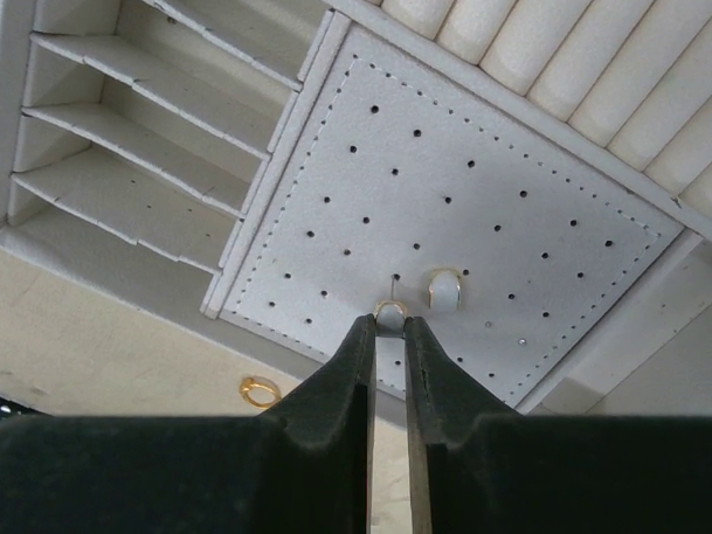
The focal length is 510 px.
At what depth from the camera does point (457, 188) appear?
0.133 m

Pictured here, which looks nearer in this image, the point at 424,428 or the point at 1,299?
the point at 424,428

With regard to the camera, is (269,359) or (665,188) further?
(269,359)

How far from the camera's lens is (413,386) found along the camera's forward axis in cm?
9.4

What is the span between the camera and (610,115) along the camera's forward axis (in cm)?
12.3

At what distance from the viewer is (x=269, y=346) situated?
16.6cm

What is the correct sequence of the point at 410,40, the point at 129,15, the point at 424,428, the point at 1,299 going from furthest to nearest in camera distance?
the point at 1,299 → the point at 129,15 → the point at 410,40 → the point at 424,428

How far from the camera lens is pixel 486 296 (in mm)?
148

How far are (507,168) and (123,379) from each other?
25.7cm

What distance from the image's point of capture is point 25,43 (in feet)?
0.406

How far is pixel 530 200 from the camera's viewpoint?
132mm

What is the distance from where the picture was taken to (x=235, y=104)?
0.156 metres

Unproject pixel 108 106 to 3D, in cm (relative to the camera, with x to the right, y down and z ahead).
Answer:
(-7.8, -5.1, 16.7)

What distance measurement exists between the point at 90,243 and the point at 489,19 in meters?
0.128

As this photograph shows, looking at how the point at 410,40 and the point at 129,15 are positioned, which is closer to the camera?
the point at 410,40

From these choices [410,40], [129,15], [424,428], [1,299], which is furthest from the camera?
[1,299]

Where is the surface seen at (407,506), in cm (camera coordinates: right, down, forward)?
(3.4, 15.7, 32.8)

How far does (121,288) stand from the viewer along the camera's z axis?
15.4 centimetres

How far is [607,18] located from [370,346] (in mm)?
94

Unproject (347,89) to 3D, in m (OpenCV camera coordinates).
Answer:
(-0.002, -0.043, 0.124)

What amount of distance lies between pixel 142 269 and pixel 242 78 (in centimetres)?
6.6

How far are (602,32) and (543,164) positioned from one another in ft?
0.108

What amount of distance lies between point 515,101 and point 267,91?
3.11 inches
